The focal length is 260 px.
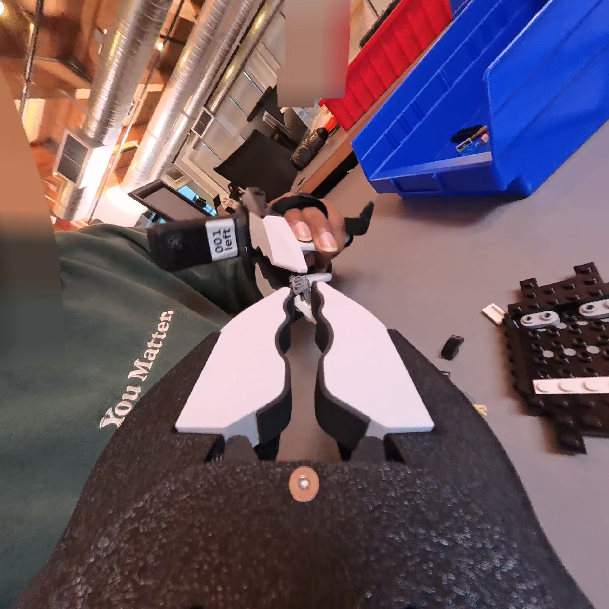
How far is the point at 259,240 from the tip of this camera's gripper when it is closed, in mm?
71

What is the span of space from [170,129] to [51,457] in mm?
6285

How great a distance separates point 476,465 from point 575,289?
13.9 centimetres

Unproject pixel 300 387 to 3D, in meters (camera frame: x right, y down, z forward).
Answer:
(-0.005, 0.089, 0.272)

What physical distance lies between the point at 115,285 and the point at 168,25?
558.6 centimetres

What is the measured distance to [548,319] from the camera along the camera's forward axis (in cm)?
13.7

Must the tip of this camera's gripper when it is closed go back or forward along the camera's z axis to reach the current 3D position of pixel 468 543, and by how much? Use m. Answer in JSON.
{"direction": "back", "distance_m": 0.102}

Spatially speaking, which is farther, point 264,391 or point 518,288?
point 518,288

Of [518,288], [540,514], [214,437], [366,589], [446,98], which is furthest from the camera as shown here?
[446,98]

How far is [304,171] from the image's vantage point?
35.68 inches

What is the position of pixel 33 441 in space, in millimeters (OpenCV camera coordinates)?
(-193, 97, 182)

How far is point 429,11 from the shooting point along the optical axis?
0.543 metres

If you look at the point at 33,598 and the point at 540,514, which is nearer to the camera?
the point at 33,598

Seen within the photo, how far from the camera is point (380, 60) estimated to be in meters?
0.598

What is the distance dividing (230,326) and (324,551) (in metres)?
0.072

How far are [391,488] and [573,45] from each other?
10.53 inches

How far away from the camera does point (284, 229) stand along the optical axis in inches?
6.73

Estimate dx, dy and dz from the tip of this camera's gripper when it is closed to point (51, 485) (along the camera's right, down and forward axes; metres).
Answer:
(-0.172, 0.132, 0.030)

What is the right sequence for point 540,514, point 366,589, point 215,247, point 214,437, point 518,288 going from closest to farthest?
point 366,589, point 214,437, point 540,514, point 518,288, point 215,247

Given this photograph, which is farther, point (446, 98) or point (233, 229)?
point (446, 98)

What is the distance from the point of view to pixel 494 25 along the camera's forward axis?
31.5 cm

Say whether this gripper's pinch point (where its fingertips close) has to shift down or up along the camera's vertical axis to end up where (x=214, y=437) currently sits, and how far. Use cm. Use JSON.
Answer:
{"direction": "down", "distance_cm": 4.0}

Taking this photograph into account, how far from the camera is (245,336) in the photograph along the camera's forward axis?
3.63 inches

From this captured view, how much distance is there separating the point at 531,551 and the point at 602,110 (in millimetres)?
291

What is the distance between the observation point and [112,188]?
4.687m

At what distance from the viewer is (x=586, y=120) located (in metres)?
0.184

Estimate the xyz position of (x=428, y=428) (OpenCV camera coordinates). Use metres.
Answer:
(0.031, 0.031, 0.063)
